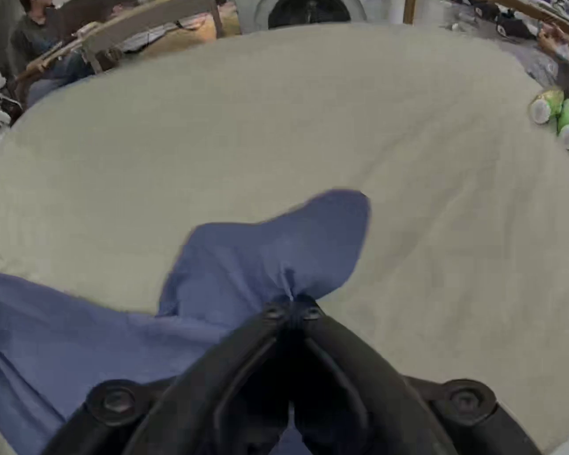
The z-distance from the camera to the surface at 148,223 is 0.247 metres.
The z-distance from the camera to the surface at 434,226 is 0.202 metres.
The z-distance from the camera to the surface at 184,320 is 0.170 metres.
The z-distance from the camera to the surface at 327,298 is 0.189 metres.
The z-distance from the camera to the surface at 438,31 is 0.480 metres.
